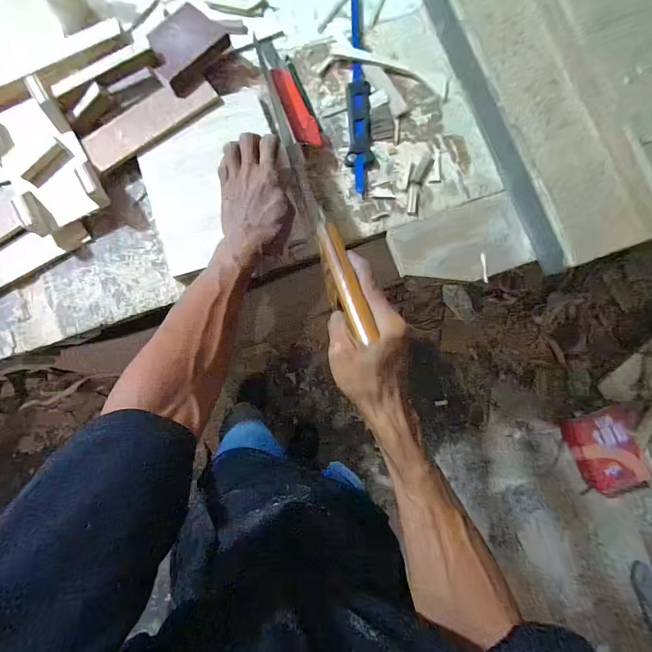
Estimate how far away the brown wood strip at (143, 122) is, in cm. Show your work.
Endpoints: (88, 158), (210, 85)
Real size: about 17.6 cm
Apparent size = sqrt((210 - 88)^2 + (158 - 85)^2) = 142 px
Focal length: about 360 px
Depth = focal length * real size / apparent size = 360 * 17.6 / 142 = 44.6 cm
